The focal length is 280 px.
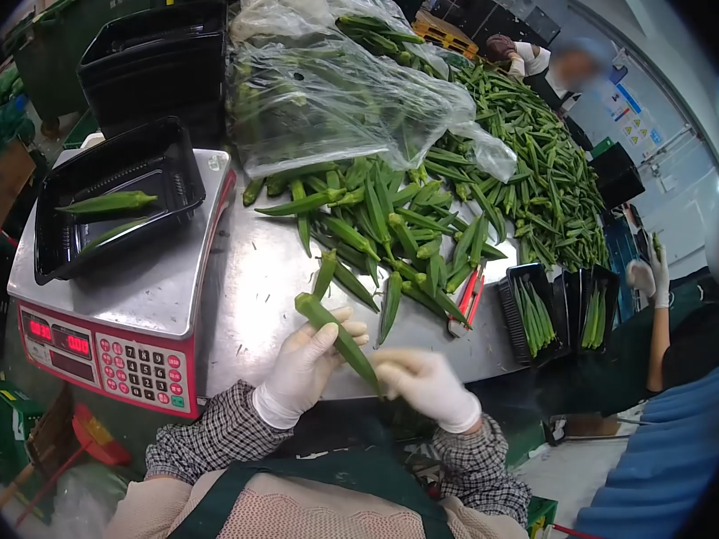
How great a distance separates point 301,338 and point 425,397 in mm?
149

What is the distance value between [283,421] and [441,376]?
0.576 ft

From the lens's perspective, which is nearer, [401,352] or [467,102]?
[401,352]

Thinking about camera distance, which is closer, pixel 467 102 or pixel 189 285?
pixel 189 285

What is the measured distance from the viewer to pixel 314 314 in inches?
11.28

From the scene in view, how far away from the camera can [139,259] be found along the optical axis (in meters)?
0.207

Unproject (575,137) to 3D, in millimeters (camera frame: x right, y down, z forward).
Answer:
(988, -591, 847)

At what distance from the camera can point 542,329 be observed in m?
0.461

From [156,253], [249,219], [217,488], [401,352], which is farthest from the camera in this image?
[249,219]

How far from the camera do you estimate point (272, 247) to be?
0.369m

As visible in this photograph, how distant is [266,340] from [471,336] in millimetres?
327

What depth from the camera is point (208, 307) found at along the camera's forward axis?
315 mm

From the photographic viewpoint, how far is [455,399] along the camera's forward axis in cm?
26.0

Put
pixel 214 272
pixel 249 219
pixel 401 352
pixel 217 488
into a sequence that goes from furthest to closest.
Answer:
1. pixel 249 219
2. pixel 214 272
3. pixel 401 352
4. pixel 217 488

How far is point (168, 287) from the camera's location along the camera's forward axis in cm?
21.0

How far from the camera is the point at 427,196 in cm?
48.5

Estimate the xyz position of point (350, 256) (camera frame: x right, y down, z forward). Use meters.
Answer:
(-0.013, -0.018, 0.387)

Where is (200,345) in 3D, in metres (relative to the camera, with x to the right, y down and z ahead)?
(-0.190, 0.091, 0.281)

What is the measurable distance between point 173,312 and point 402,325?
1.001ft

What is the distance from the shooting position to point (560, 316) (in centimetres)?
51.2

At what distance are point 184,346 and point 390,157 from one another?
1.284 ft

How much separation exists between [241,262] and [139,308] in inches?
6.66
